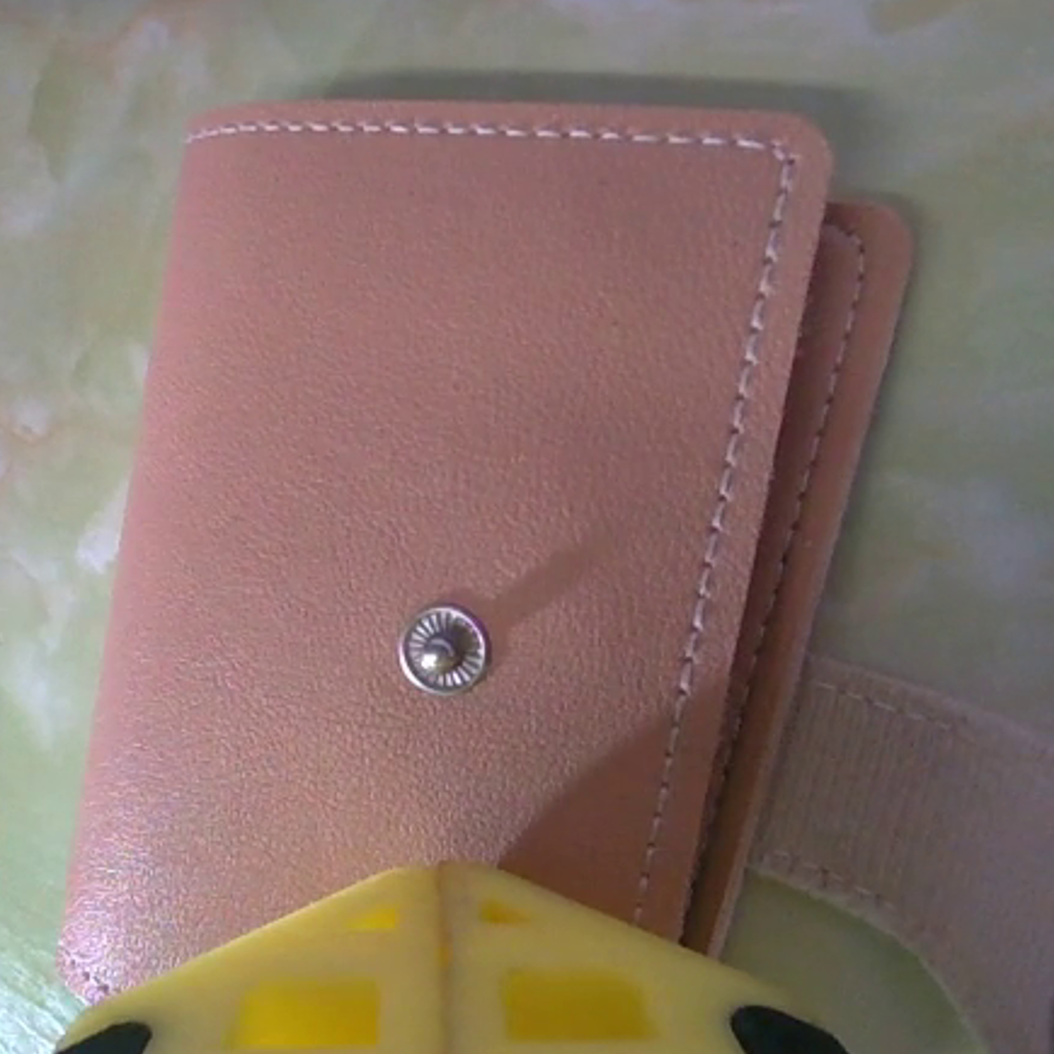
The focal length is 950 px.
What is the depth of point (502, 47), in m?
0.11
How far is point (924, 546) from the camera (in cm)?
8.5
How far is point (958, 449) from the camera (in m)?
0.08
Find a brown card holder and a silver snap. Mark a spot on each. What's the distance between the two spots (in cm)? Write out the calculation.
Brown card holder: pixel (480, 364), depth ≈ 9.1 cm
Silver snap: pixel (444, 648), depth ≈ 9.2 cm
Gap in the image plane ≈ 2.8 cm
Depth gap = 9.2 - 9.1 = 0.1 cm
Straight-line distance = √(gap in the image plane² + depth gap²) = √(2.8² + 0.1²) = 2.8 cm
